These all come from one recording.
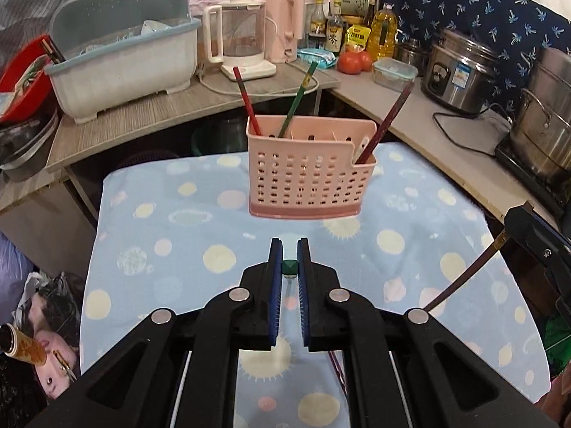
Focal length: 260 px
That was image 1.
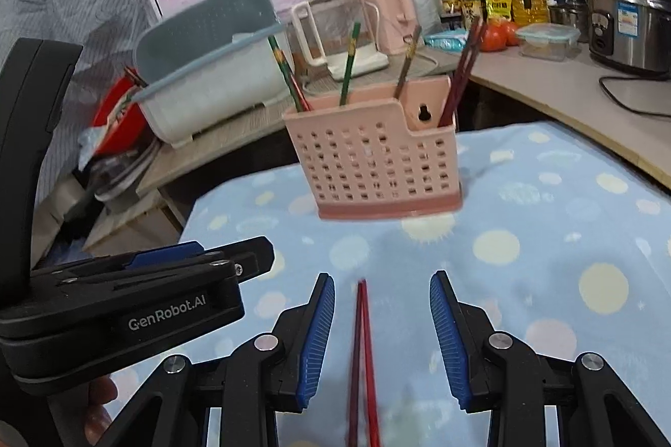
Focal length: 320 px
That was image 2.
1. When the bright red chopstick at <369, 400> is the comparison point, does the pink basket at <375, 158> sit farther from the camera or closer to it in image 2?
Farther.
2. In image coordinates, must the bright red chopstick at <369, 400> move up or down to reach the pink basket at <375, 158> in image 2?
Up.
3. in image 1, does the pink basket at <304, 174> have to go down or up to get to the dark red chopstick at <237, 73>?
Up.
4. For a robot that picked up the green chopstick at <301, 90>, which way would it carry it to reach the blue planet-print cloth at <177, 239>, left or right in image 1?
Left.
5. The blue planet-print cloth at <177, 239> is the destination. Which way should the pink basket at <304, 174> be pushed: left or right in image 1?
Left.
